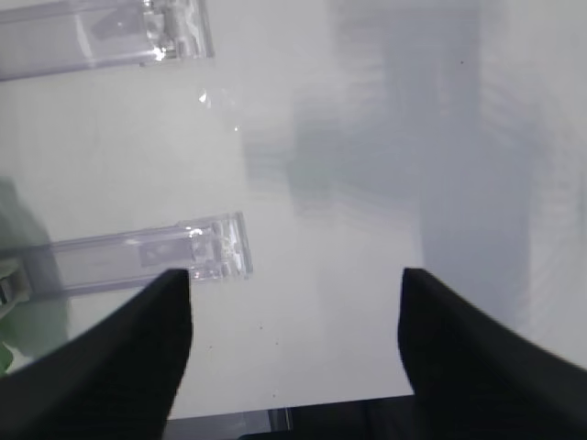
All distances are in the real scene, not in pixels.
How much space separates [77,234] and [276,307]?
0.405 ft

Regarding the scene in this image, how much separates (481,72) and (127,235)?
8.46 inches

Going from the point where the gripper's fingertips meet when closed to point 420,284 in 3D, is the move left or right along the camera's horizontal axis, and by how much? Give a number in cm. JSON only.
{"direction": "right", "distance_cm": 3.0}

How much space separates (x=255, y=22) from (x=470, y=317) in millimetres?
189

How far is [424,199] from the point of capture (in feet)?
0.84

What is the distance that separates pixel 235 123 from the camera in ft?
0.80

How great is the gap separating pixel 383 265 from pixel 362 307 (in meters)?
0.03

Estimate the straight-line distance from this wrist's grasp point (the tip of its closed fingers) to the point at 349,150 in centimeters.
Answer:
14.1

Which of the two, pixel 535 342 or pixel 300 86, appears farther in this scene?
pixel 535 342

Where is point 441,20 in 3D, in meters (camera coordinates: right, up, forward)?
(0.074, 0.095, 0.230)

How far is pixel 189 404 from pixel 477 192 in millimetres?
223

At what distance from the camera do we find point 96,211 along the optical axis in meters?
0.26

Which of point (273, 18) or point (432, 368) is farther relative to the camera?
point (273, 18)

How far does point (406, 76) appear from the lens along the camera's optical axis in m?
0.24

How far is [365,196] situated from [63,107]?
170 millimetres

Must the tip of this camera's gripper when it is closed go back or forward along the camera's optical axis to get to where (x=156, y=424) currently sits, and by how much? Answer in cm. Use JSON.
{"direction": "back", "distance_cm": 2.6}

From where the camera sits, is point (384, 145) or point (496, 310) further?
point (496, 310)

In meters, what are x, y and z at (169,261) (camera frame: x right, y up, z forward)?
(-0.075, -0.033, 0.265)

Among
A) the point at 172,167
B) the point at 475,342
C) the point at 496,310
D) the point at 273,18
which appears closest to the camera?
the point at 475,342

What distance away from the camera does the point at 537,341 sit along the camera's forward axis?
284 mm

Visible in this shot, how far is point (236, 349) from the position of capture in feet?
0.93

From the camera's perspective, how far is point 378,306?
276mm

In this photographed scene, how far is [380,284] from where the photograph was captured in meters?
0.27

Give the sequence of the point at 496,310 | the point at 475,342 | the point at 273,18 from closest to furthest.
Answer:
the point at 475,342 → the point at 273,18 → the point at 496,310

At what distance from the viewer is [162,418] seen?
101 mm

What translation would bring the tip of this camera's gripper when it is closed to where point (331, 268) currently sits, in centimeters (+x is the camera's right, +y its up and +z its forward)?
(2.2, -1.2, 14.6)

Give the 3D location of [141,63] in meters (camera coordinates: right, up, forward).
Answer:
(-0.080, 0.074, 0.233)
